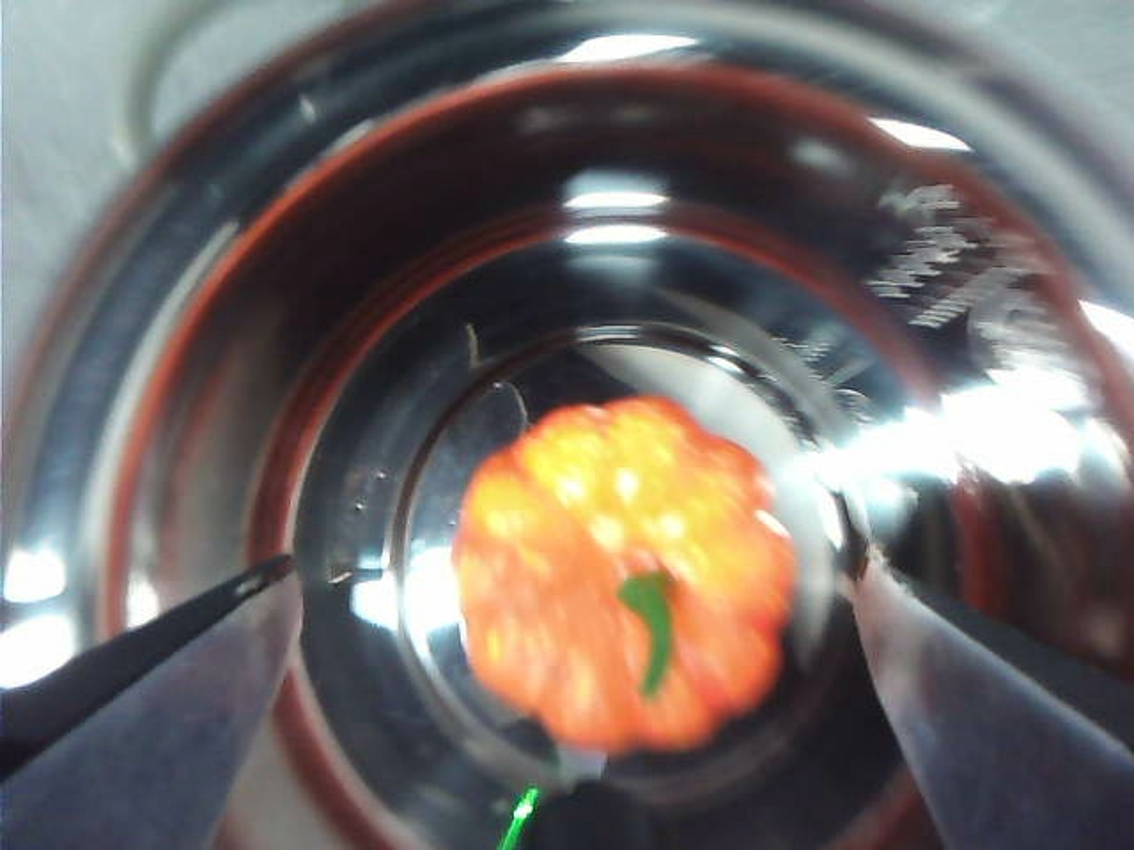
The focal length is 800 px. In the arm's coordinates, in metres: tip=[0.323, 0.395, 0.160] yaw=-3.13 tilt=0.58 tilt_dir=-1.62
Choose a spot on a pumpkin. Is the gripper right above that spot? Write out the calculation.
Pumpkin: at (621, 567)
Where the gripper would land: (573, 579)
Offset right in the image ~ 0.010 m
Offset up in the image ~ 0.003 m
Image right, in the arm's axes = (cos(yaw), sin(yaw)) = (cos(-3.13), sin(-3.13)) = (-1.000, -0.012)
Image up, in the arm's axes = (-sin(yaw), cos(yaw)) = (0.012, -1.000)
Move = offset right * image right + offset up * image up = 0.010 * (-1.000, -0.012) + 0.003 * (0.012, -1.000) = (-0.010, -0.003) m
Goal = tip + move = (0.323, 0.395) + (-0.010, -0.003) = (0.313, 0.392) m
Length of the move = sqrt((-0.010)**2 + (-0.003)**2) = 0.010 m
Lined up (within 0.02 m)? 0.010 < 0.02, so yes
